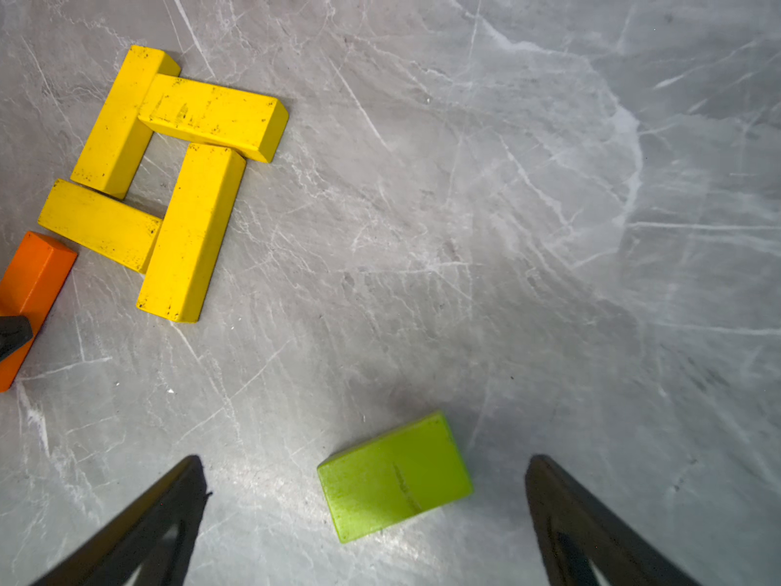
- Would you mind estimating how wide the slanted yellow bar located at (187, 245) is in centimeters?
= 3.3
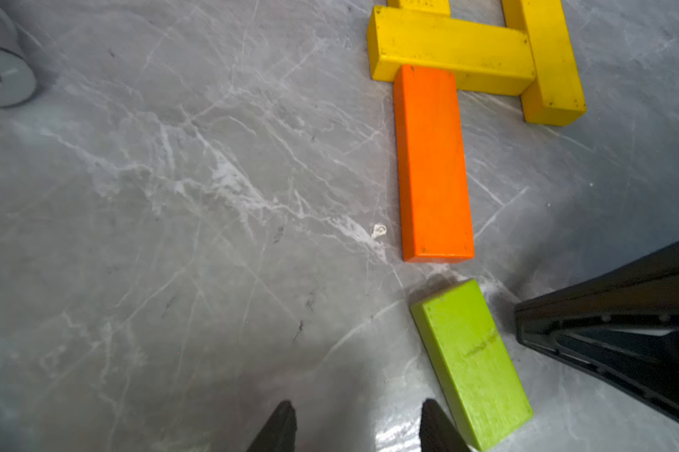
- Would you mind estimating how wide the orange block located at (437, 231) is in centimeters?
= 3.1
